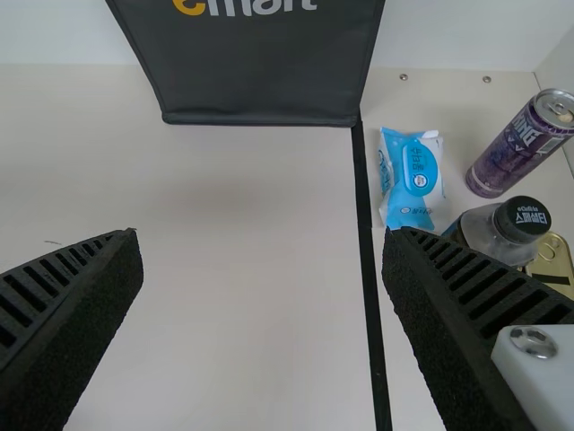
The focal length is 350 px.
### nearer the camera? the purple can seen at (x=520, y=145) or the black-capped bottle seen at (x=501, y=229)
black-capped bottle

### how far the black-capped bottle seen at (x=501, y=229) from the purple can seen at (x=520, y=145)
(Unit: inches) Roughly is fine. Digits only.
6

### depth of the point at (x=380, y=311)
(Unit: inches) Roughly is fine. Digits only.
17

